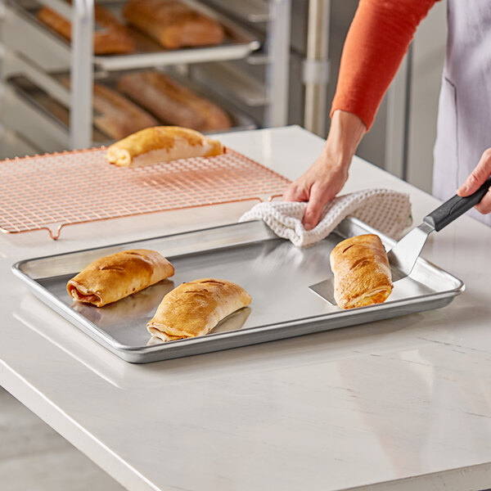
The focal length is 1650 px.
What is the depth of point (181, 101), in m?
4.778
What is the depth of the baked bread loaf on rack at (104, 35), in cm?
453.1
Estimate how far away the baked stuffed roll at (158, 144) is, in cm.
255.3
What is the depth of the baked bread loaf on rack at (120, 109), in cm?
463.6
